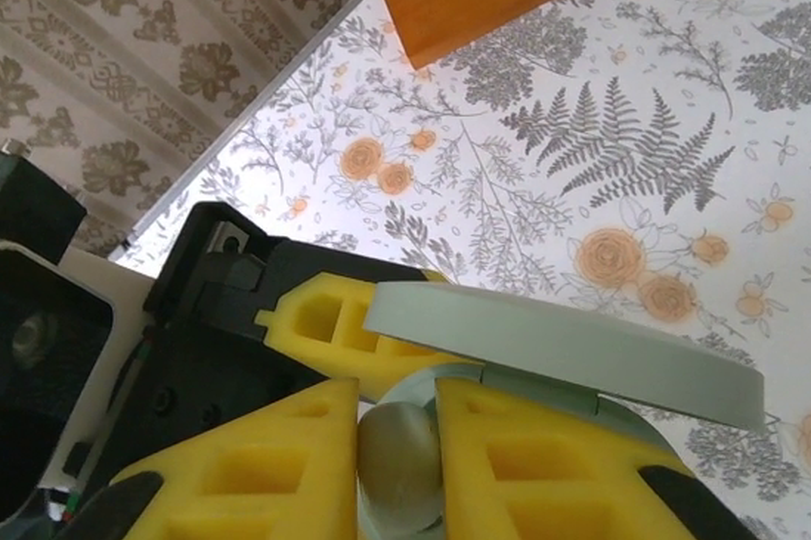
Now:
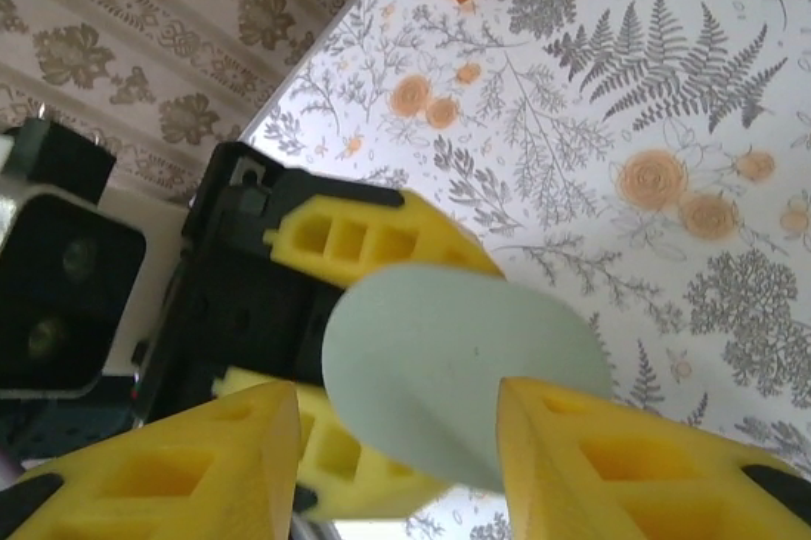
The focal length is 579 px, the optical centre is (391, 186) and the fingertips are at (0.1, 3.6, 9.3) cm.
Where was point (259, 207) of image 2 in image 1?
[251, 282]
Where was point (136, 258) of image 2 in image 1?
[99, 338]
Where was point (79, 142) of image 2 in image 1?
[47, 186]
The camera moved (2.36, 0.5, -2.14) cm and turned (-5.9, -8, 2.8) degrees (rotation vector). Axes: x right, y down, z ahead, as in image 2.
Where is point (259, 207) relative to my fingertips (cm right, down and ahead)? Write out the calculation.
Same point in image 1: (251, 282)
Lens distortion: small
Corrected for the turn = (251, 282) rotated by (5.9, 8, -2.8) degrees = (339, 225)
Parallax in x = 339 - 259 = 80 px
Pixels from centre = 339 - 391 = -52 px
Depth = (focal length * move right - pixels from centre * move ahead) / parallax = (579 * 2.36 - (-52) * (-2.14)) / 80 = (1366.44 - 111.28) / 80 = 1255.16 / 80 = 15.7 cm
Right of the camera = (x - centre x) * depth / focal length = (259 - 391) * 15.7 / 579 = -3.6 cm
Down from the camera = (y - centre y) * depth / focal length = (207 - 186) * 15.7 / 579 = 0.6 cm
Offset = (right, down, depth) - fingertips = (-3.6, 0.6, 15.7) - (0.1, 3.6, 9.3) = (-3.7, -3.0, 6.4) cm
Is that point where the fingertips would close? no
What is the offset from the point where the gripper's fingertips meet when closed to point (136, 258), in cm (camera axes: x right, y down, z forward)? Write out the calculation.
Same point in image 1: (99, 338)
Lens distortion: small
Corrected for the turn = (99, 338) rotated by (5.9, 8, -2.8) degrees = (205, 280)
Parallax in x = 205 - 136 = 69 px
Pixels from centre = 205 - 391 = -186 px
Depth = (focal length * move right - pixels from centre * move ahead) / parallax = (579 * 2.36 - (-186) * (-2.14)) / 69 = (1366.44 - 398.04) / 69 = 968.4 / 69 = 14.0 cm
Right of the camera = (x - centre x) * depth / focal length = (136 - 391) * 14.0 / 579 = -6.2 cm
Down from the camera = (y - centre y) * depth / focal length = (258 - 186) * 14.0 / 579 = 1.7 cm
Offset = (right, down, depth) - fingertips = (-6.2, 1.7, 14.0) - (0.1, 3.6, 9.3) = (-6.3, -1.9, 4.7) cm
Is that point where the fingertips would close? no
